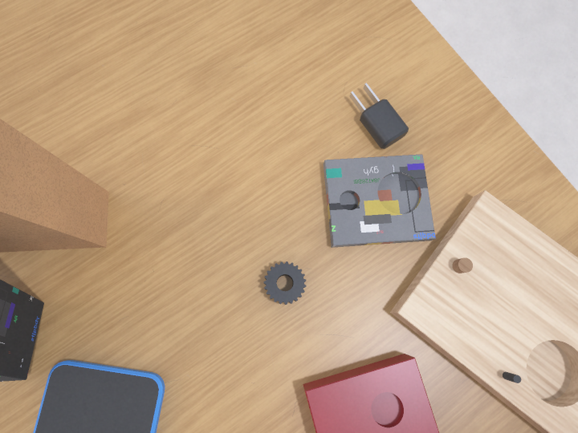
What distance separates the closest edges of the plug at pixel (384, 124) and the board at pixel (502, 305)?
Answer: Approximately 66 millimetres.
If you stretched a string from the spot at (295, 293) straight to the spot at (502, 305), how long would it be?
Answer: Approximately 134 millimetres.
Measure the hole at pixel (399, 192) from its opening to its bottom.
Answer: Approximately 4 millimetres.
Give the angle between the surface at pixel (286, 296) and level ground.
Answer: Approximately 0°.
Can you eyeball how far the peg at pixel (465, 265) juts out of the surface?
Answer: Approximately 9 millimetres.
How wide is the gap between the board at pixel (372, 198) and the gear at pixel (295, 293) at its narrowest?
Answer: Approximately 27 millimetres.
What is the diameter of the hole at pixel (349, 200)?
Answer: Approximately 14 millimetres.
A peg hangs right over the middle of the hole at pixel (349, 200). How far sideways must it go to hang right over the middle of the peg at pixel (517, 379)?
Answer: Approximately 146 millimetres.
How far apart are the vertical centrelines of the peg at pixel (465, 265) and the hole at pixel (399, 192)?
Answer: Approximately 62 millimetres.
